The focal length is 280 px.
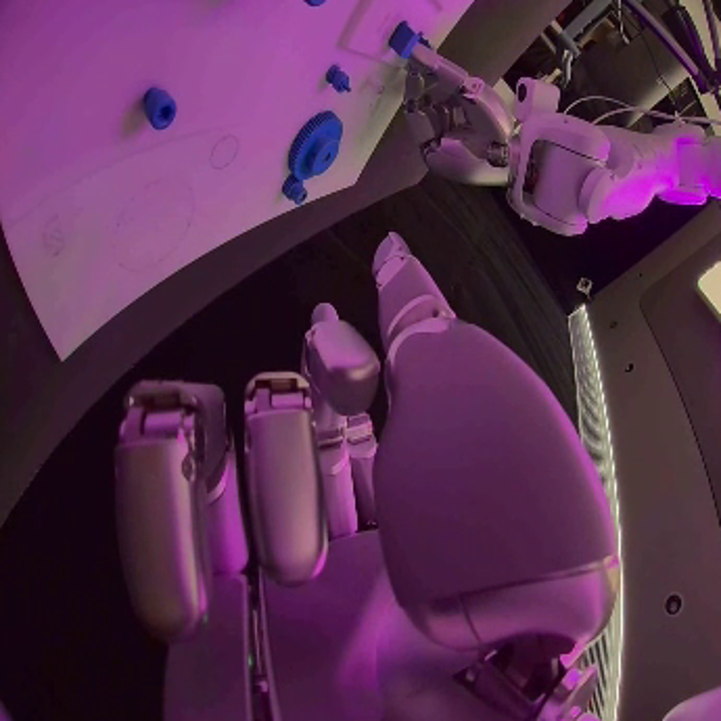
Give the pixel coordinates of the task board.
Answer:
[97, 113]

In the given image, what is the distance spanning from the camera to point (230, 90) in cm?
13.2

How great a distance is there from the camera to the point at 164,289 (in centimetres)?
22.1

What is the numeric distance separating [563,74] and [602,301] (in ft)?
5.74

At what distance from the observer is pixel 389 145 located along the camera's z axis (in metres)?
0.39

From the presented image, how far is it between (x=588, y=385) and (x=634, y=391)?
387mm

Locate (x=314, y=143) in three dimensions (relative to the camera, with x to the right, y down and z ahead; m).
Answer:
(-0.045, -0.155, 0.225)

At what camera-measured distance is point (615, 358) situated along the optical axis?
150.3cm

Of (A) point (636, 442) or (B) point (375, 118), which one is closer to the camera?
(B) point (375, 118)

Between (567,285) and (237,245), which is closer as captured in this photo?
(237,245)

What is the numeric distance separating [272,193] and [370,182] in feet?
0.86

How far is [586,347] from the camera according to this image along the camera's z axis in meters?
1.82

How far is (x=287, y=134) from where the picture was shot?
0.674ft

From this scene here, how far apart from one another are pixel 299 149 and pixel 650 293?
8.820 feet

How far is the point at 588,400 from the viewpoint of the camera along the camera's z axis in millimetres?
1549

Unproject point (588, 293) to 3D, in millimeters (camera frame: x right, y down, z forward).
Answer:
(2124, -523, 2059)

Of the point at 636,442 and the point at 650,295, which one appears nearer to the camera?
the point at 636,442

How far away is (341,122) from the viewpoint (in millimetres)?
250
